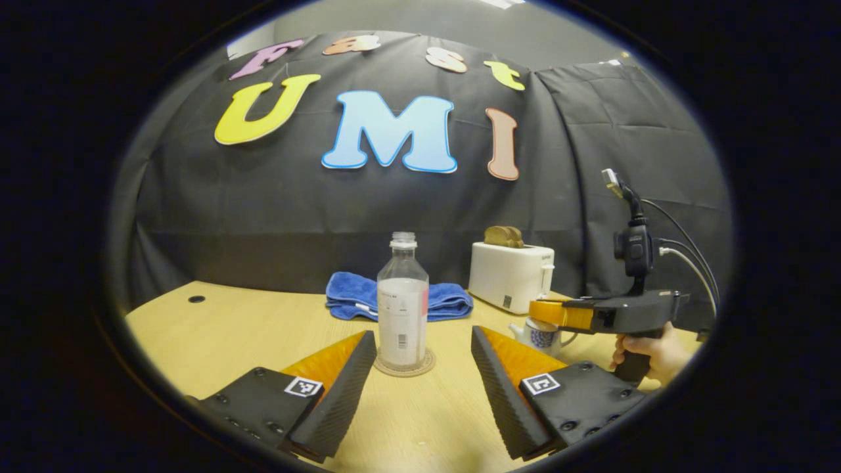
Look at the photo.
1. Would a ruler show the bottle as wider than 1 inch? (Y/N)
Y
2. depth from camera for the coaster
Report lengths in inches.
9.5 inches
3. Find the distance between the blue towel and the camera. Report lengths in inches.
20.2 inches
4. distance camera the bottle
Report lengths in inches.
9.1 inches
